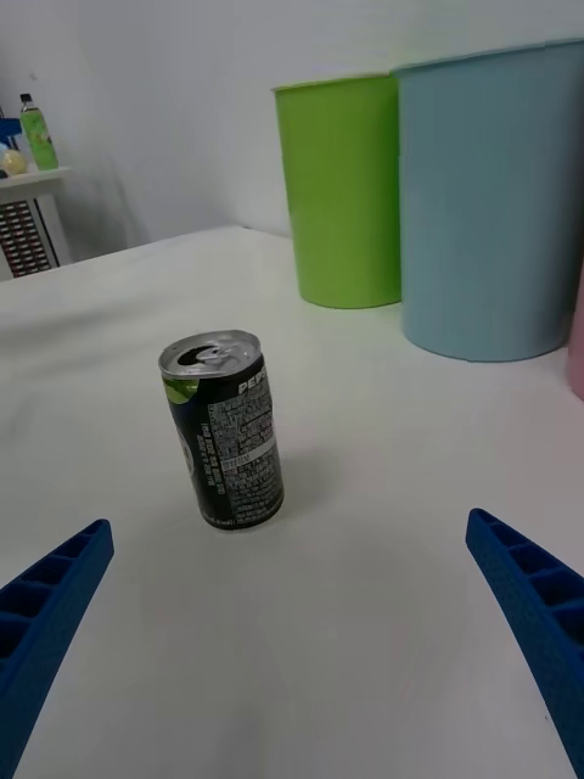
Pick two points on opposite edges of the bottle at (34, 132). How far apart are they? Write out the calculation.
True size ~ 7.2 cm
Edge pixels: (25, 136), (47, 128)
Size in pixels = sqrt((47 - 25)**2 + (136 - 128)**2) = 23 px
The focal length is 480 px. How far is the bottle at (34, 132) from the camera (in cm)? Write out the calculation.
Distance from the camera = focal length * true size / size in pixels = 480 * 7.2 / 23 = 150.3 cm
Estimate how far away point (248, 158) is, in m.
0.856
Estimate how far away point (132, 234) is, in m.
1.561
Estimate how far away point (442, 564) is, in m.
0.239
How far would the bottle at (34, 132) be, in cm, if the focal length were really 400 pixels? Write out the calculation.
Distance from the camera = focal length * true size / size in pixels = 400 * 7.2 / 23 = 125.2 cm
